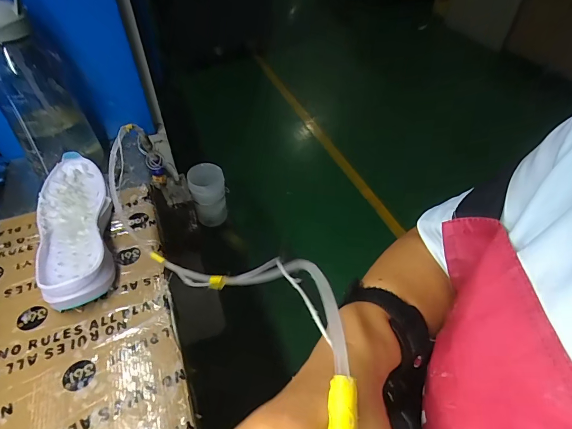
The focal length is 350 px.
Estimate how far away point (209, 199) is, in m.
0.736
